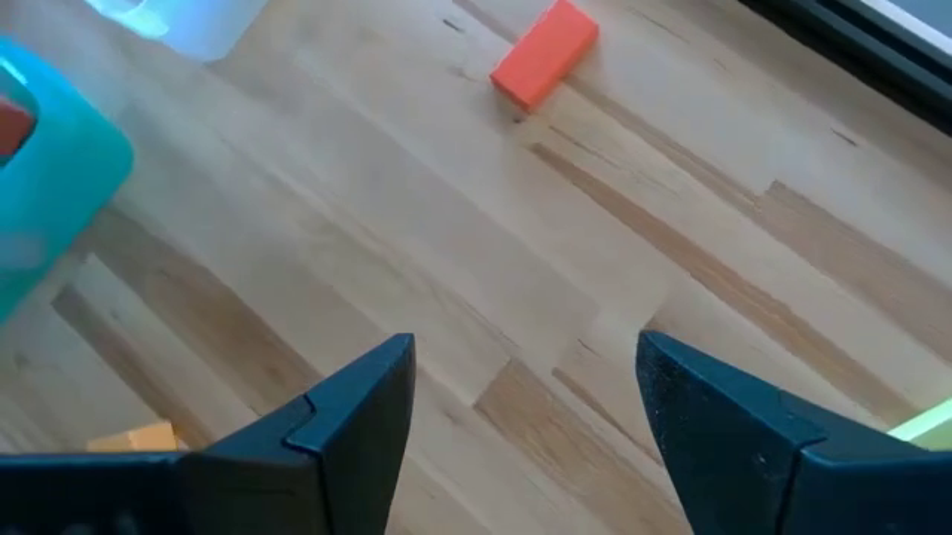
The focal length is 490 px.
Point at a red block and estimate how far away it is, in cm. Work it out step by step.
Location: (546, 52)
Edge pixels: (525, 36), (567, 74)
Size in pixels = √((567 - 525)² + (74 - 36)²) = 57 px
Physical size ≈ 3.2 cm
Depth = focal length · physical size / size in pixels = 490 · 3.2 / 57 = 27.5 cm
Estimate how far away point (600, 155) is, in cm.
27.7
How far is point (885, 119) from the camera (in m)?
0.260
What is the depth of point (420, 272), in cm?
28.4
